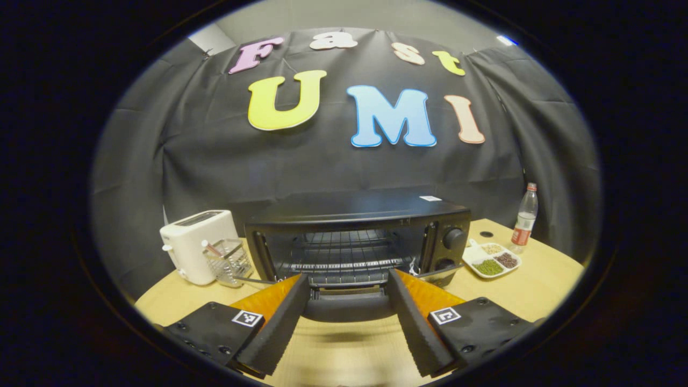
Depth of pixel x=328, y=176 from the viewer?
Approx. 640 millimetres.
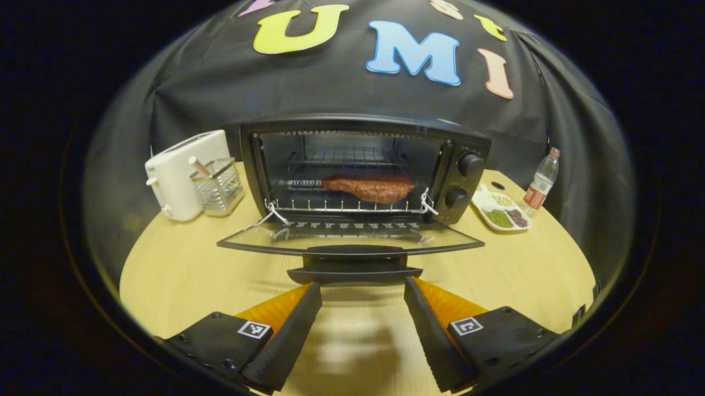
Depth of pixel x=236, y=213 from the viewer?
Approx. 371 millimetres.
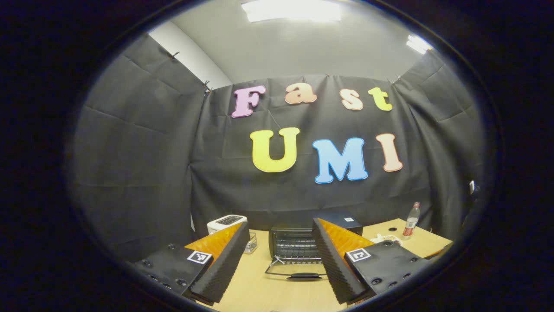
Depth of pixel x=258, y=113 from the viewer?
Approx. 1141 millimetres.
